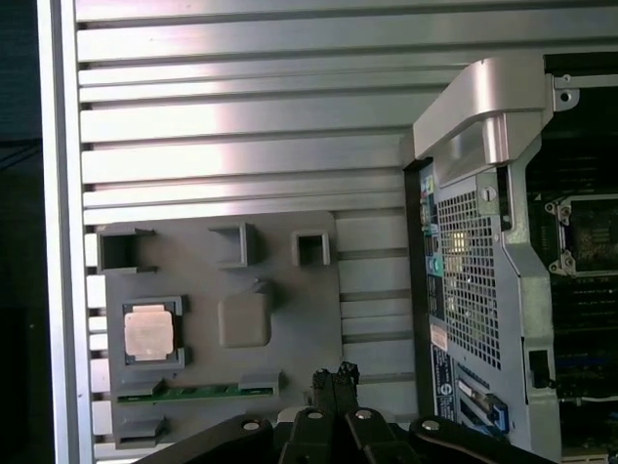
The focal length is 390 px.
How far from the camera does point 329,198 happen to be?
37.4 centimetres

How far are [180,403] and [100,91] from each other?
31.0 centimetres

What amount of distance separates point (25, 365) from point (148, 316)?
3.756 ft

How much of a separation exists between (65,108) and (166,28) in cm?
12.5

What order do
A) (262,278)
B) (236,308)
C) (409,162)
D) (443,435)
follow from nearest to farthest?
1. (443,435)
2. (236,308)
3. (409,162)
4. (262,278)

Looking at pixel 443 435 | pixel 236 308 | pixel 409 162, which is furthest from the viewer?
pixel 409 162

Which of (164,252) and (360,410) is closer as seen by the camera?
(360,410)

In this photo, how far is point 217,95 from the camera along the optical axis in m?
0.376

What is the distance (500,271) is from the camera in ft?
0.726

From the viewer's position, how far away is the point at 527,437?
202 mm

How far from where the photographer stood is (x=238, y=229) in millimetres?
337

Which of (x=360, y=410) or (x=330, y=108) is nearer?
(x=360, y=410)

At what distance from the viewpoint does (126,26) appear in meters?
0.378

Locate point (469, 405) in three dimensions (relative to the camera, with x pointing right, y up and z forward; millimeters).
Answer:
(132, -144, 316)

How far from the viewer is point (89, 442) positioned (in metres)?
0.360

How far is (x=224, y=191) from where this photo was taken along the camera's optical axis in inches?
14.67

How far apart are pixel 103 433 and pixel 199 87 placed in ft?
1.127

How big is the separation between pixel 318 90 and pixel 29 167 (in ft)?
3.989

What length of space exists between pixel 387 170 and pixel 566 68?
182 mm

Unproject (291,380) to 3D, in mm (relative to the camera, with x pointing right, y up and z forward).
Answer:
(-16, -139, 360)

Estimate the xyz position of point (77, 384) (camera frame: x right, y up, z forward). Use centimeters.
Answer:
(-22.0, -14.5, 36.2)

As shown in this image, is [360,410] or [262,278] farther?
[262,278]

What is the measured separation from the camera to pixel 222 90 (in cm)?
37.6
